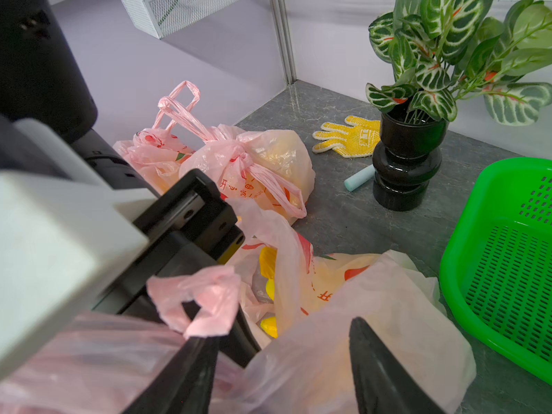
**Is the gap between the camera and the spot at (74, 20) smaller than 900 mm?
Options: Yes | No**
Yes

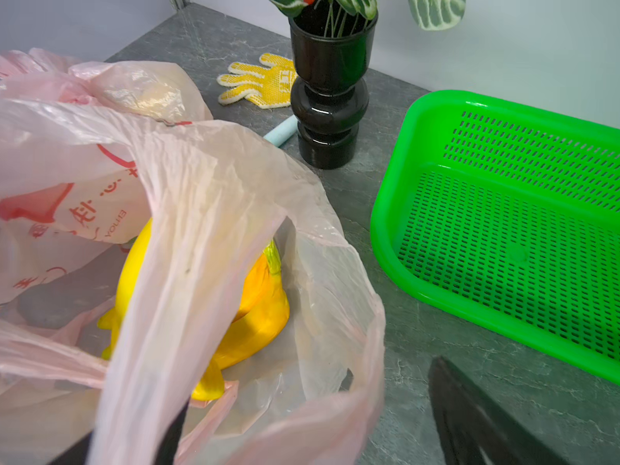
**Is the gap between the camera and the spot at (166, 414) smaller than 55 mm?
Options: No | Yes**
No

